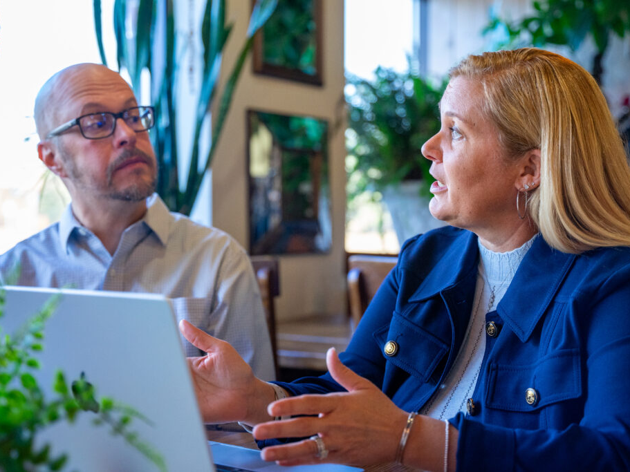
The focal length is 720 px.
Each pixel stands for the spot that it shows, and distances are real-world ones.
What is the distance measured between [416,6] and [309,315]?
100 inches

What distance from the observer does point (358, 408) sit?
0.92 meters

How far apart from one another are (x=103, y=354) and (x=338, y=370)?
1.12ft

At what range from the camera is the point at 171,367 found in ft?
2.19

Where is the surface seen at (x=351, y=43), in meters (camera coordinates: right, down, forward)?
(0.21, -1.10, 4.11)

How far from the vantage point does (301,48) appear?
3.25 m

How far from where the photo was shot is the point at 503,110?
1.28 meters

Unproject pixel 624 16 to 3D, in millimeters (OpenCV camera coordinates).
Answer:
(1585, -1125, 3649)

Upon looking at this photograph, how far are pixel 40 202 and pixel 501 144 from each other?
1.59 meters

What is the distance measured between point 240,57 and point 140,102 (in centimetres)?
38

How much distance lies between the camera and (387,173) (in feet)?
12.4

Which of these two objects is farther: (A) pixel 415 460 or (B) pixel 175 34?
(B) pixel 175 34

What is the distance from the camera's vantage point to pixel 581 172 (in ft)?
3.98

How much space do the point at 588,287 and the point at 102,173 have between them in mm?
1225

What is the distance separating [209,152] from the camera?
8.32 feet

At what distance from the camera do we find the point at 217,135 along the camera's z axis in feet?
8.42

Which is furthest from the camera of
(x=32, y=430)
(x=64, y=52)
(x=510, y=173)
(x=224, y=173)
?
(x=224, y=173)

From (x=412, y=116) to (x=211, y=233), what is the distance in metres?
2.17

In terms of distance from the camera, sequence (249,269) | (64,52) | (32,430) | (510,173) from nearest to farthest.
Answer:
(32,430) < (510,173) < (249,269) < (64,52)

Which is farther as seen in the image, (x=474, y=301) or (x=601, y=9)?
(x=601, y=9)

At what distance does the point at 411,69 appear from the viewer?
4044mm

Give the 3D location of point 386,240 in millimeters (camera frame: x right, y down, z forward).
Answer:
(428, 29, 4257)

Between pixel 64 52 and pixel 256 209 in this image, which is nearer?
pixel 64 52
